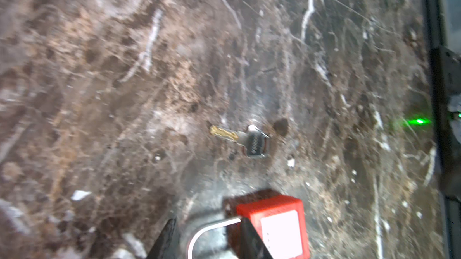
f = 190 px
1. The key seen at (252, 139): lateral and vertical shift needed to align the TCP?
Translate 1.5 in to the right and 0.3 in up.
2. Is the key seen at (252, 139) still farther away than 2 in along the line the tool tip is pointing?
Yes
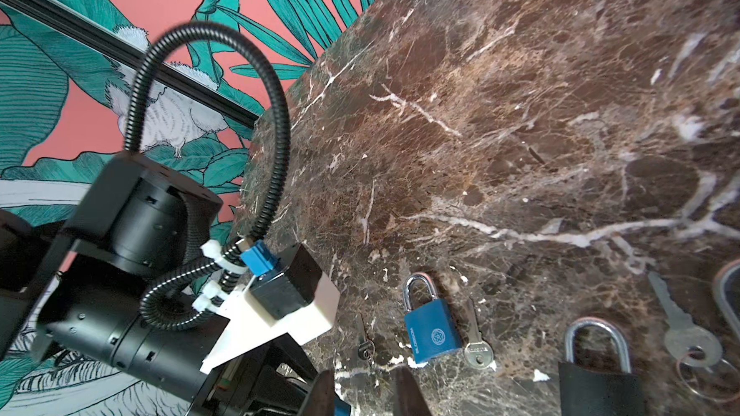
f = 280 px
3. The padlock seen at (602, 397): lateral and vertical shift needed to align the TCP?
Translate 4.6 in to the right and 1.7 in down.
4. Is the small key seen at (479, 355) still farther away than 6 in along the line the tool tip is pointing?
No
